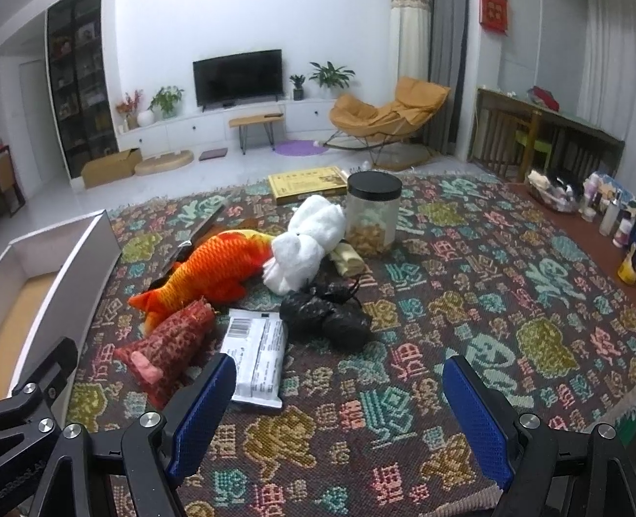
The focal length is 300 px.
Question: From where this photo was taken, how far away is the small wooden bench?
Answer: Approx. 2.59 m.

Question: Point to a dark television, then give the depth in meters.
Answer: (237, 78), 2.53 m

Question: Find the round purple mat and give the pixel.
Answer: (297, 148)

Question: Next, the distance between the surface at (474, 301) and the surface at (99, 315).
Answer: Approx. 0.54 m.

